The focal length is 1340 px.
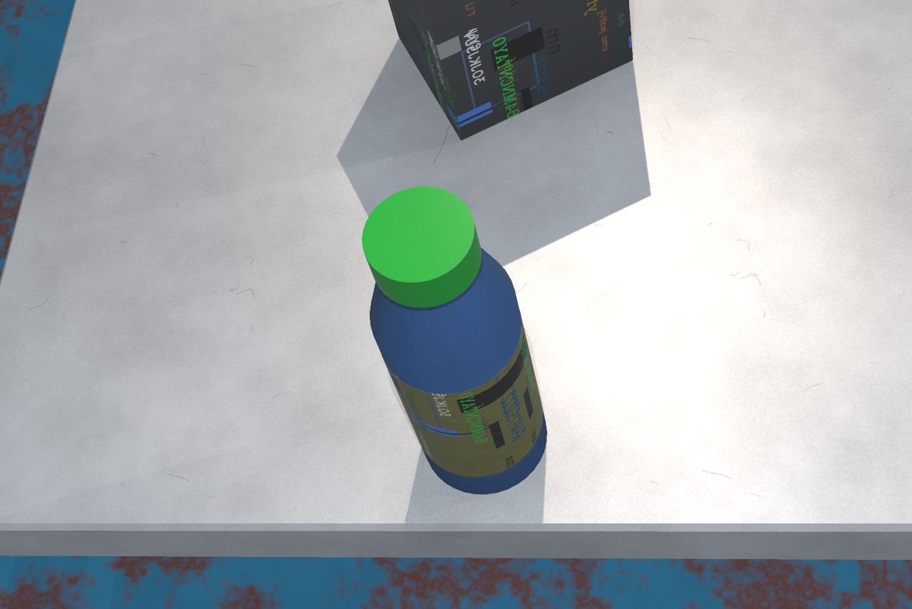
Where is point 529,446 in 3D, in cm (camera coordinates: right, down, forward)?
(2.4, 4.6, 43.5)

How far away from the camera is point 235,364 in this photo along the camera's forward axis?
1.606 feet

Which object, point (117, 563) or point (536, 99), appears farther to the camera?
point (117, 563)

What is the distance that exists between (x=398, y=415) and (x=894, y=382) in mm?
168

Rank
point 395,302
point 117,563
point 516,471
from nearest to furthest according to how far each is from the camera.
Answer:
point 395,302
point 516,471
point 117,563

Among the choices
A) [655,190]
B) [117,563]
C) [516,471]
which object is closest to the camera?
[516,471]

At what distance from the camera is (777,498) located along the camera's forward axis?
43.2 cm

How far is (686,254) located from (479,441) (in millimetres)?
120

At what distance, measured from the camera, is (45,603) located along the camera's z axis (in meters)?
1.270

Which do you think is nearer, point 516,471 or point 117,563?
point 516,471

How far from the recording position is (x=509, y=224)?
1.645 ft

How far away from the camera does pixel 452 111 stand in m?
0.512

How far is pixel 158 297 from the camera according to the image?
0.510 meters

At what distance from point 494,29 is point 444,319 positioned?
161 millimetres

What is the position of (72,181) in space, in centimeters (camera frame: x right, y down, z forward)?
(-15.6, -5.0, 54.6)

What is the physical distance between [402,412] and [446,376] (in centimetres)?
9.7

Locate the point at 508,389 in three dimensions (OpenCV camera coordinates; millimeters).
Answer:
(15, 25, 396)

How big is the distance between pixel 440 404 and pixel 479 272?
4.8 cm

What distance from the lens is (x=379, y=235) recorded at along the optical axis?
35.2 centimetres

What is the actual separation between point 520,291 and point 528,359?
83mm

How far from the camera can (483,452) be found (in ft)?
1.376

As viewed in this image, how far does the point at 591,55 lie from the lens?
517mm
